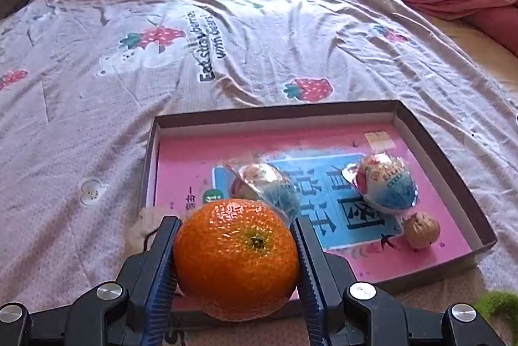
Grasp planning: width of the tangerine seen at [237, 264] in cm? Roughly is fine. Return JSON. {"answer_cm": 4}
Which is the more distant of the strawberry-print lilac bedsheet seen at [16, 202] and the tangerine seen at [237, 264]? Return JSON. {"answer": "strawberry-print lilac bedsheet"}
